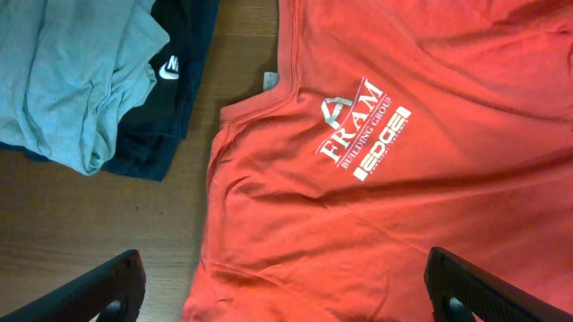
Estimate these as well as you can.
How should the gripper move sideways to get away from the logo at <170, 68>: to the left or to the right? Right
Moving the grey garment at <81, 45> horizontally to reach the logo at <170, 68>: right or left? Right
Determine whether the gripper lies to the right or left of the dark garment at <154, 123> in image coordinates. Right
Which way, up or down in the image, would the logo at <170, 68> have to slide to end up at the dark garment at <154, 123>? Down
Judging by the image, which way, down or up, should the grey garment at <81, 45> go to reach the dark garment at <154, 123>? Down
